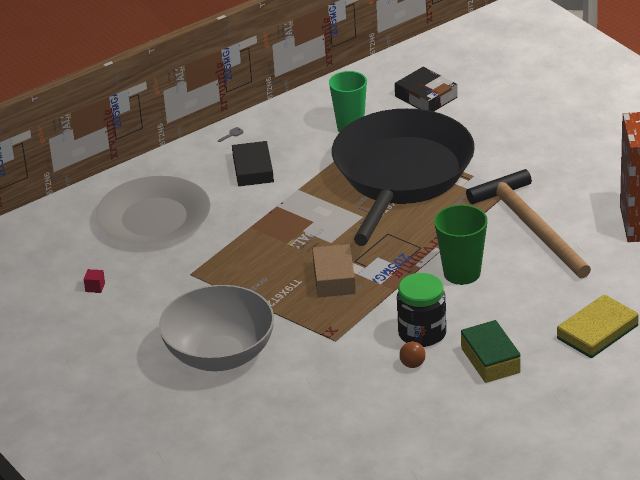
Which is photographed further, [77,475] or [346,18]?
[346,18]

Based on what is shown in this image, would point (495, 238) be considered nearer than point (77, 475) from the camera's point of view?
No

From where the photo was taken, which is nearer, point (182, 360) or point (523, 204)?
point (182, 360)

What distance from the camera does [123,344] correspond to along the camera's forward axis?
3.612 meters

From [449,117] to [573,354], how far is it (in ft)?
1.988

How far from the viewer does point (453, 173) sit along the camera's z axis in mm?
3914

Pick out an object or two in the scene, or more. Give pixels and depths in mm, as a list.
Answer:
- hammer (528, 216): 3775 mm
- bowl (217, 326): 3621 mm

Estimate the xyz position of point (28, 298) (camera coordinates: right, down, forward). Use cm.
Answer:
(-46.4, 9.3, 371.7)

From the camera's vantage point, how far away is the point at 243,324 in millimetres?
3612

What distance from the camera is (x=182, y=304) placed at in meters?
3.606

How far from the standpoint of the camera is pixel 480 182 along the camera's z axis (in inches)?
153.40

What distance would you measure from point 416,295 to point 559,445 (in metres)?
0.326

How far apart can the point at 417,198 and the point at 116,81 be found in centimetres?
57.7

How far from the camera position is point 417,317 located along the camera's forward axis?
352.5 cm

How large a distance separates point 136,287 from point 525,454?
2.393ft

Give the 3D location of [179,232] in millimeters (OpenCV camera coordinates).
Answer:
(-230, -12, 3814)

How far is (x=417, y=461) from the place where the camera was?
3.363m

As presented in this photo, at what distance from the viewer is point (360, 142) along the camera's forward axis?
13.072 feet
